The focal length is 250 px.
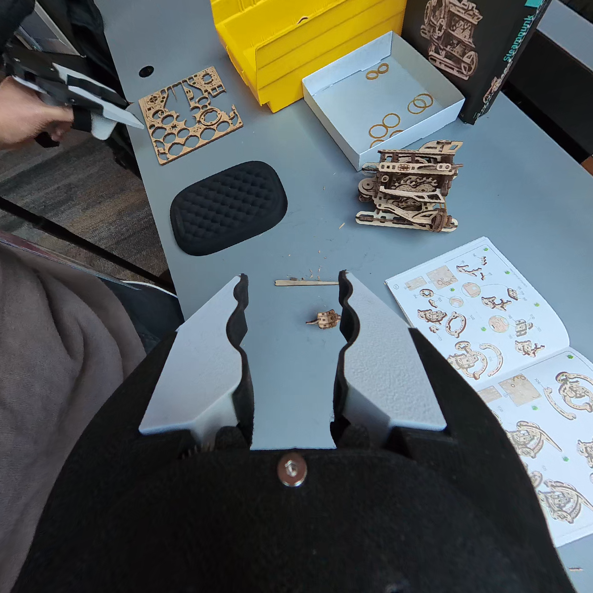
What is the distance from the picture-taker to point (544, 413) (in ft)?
0.845

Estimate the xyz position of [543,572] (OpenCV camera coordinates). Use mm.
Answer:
(41, 45, 41)

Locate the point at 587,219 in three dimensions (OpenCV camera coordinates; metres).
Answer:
(0.362, -0.096, 0.310)

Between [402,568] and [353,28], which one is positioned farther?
[353,28]

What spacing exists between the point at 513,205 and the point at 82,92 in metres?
0.632

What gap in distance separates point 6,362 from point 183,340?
188 mm

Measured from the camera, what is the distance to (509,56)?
0.285m

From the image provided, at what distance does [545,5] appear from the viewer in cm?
25.4

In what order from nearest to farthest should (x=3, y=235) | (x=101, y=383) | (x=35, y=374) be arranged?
(x=35, y=374) → (x=101, y=383) → (x=3, y=235)

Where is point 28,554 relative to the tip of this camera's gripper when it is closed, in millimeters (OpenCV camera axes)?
(-45, 58, -110)

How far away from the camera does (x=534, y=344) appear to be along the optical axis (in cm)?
27.5

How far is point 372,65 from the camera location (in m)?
0.431

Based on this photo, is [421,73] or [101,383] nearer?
[101,383]

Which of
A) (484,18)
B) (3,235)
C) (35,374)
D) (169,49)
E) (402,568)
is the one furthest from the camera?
(169,49)

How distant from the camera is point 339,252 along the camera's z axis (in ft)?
1.152

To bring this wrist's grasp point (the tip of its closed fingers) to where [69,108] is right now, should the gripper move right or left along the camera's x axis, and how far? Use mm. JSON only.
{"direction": "left", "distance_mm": 338}

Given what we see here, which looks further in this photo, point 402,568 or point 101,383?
point 101,383

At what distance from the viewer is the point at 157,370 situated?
0.251ft

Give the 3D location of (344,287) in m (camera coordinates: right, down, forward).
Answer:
(0.024, -0.005, 0.126)

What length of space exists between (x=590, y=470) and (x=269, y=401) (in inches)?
13.06

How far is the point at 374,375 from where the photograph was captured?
0.245 feet

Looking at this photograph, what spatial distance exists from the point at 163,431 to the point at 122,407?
0.049ft

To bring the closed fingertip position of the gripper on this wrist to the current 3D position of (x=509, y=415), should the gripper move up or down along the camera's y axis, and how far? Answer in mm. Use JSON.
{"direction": "down", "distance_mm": 139}

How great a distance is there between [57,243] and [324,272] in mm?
1774

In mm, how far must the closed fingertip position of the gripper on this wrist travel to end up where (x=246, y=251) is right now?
240

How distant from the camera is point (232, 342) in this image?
0.297ft

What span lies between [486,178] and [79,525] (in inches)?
18.66
